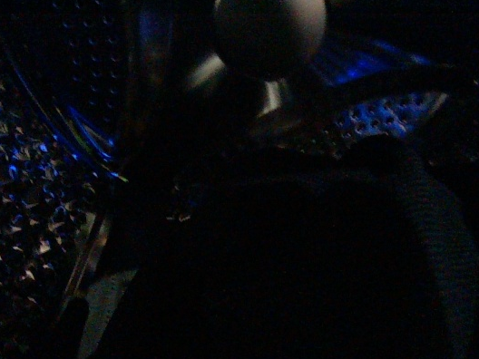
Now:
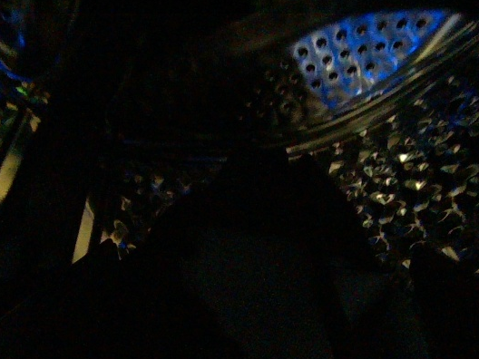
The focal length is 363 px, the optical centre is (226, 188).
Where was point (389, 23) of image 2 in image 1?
[394, 103]
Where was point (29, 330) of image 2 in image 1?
on the gripper
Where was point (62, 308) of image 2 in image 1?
on the gripper
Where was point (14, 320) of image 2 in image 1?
on the gripper
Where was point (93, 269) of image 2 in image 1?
on the gripper
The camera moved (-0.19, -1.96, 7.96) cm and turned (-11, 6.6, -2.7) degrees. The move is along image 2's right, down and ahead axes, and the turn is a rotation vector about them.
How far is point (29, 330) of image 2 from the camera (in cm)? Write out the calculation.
Match in image 1: it moves with the camera, so can't triangulate
Depth by eye: about 6.6 cm
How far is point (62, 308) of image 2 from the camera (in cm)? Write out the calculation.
Match in image 1: it moves with the camera, so can't triangulate
Depth by eye: about 7.3 cm
